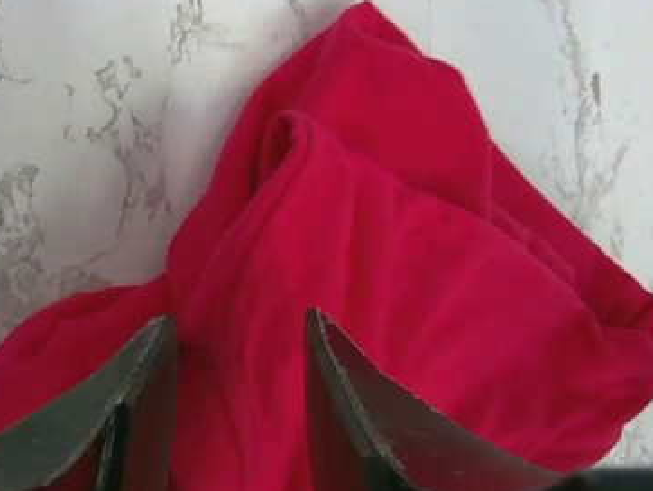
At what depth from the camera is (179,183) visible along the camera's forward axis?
188 mm

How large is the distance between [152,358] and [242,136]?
87 millimetres

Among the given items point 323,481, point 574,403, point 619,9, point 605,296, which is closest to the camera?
point 323,481

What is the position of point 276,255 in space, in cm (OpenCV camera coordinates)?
(-1.1, 0.2, 16.0)

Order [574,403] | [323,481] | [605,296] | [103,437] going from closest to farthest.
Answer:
[103,437]
[323,481]
[574,403]
[605,296]

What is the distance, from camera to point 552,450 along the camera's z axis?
27.2 centimetres

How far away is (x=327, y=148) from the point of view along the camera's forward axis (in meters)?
0.17

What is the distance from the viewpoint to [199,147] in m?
0.19

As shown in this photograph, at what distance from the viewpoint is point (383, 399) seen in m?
0.10

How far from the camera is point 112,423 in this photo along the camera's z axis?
8.6cm

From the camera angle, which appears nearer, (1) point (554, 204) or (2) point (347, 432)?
(2) point (347, 432)

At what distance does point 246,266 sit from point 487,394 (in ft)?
0.42

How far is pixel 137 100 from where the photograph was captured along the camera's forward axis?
0.18 metres

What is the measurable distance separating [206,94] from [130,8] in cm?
3.0

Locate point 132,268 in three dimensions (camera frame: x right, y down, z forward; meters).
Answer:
(-0.051, 0.006, 0.182)

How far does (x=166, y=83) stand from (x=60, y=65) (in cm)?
2.9

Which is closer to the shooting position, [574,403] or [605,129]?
[574,403]

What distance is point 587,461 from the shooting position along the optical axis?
0.929 feet

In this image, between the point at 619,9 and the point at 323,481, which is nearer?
the point at 323,481

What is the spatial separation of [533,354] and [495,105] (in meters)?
0.09

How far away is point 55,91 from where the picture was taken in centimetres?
16.3

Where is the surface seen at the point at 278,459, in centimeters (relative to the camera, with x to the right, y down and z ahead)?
(-1.2, 5.1, 16.8)

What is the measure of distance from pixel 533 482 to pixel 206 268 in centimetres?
10.0
